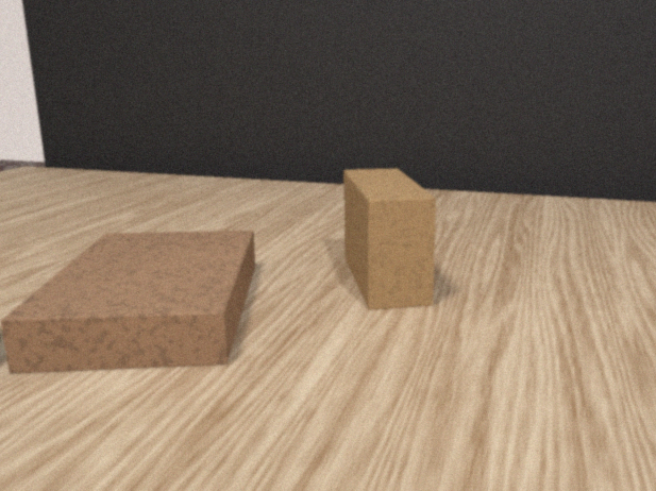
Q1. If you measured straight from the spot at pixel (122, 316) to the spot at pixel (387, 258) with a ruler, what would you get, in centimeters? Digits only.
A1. 13.8

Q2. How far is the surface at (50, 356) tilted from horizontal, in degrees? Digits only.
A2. 90

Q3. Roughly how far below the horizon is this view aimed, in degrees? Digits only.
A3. 17

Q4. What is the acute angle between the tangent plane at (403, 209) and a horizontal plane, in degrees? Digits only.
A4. 90

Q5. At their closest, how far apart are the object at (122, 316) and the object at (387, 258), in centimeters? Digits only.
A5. 6.1

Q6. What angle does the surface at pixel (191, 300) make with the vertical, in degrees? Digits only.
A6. 90

